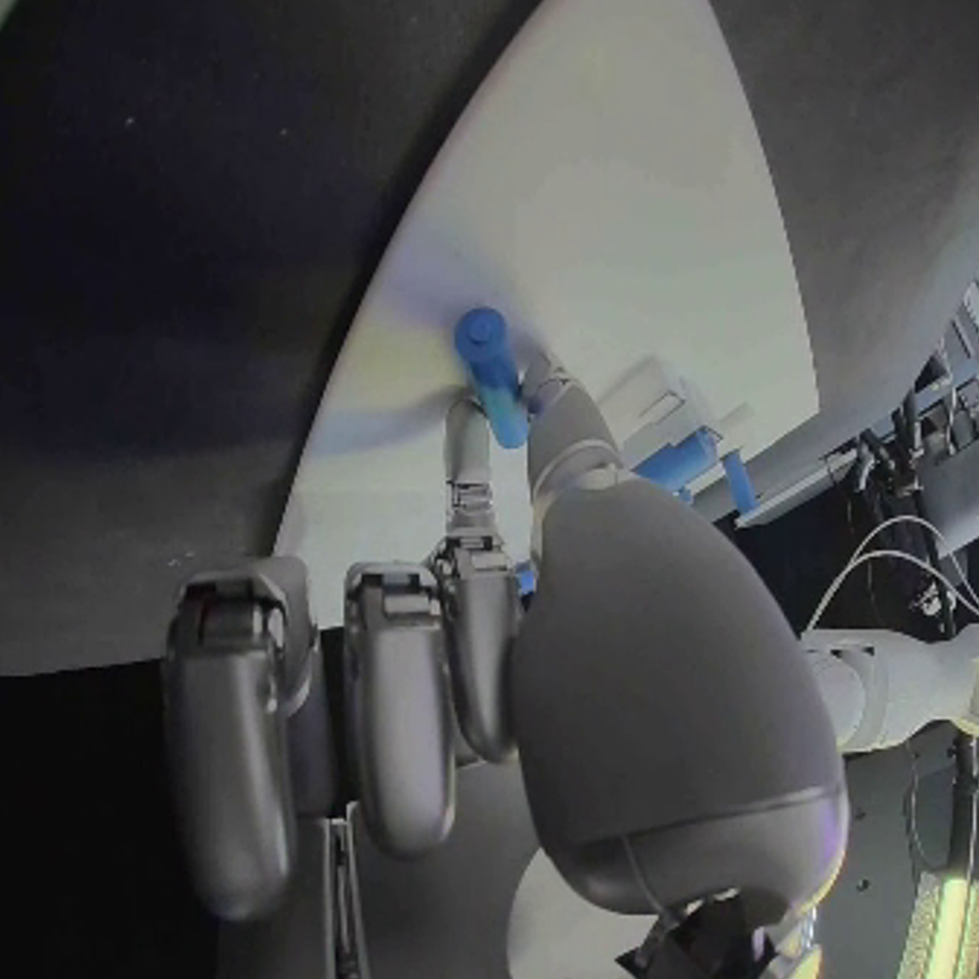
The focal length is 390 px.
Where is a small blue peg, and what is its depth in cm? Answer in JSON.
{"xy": [485, 348], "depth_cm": 10.1}
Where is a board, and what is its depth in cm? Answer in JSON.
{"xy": [616, 150], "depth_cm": 7.3}
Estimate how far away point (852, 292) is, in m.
0.161
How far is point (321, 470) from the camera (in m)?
0.130
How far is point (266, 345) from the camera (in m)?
0.083
